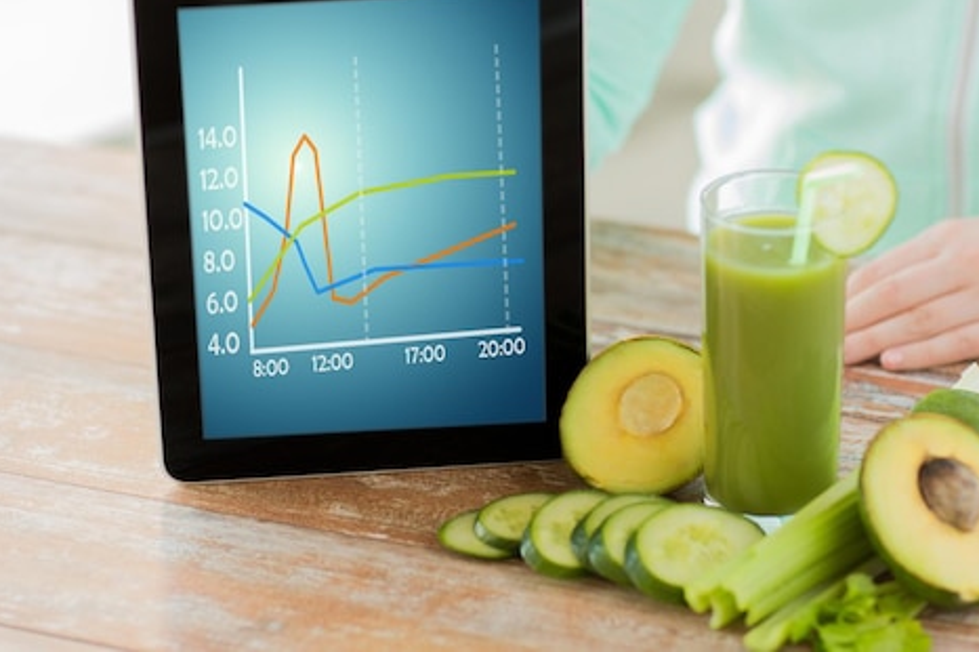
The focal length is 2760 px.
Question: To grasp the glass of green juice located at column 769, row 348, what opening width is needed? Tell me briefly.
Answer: 59 mm, roughly.

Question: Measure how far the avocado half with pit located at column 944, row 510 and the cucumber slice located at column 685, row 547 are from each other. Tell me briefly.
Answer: Just about 111 mm.

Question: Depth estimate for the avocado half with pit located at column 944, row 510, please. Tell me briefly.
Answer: Roughly 1143 mm.

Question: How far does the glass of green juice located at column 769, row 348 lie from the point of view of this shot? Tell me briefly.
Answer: Roughly 1191 mm.

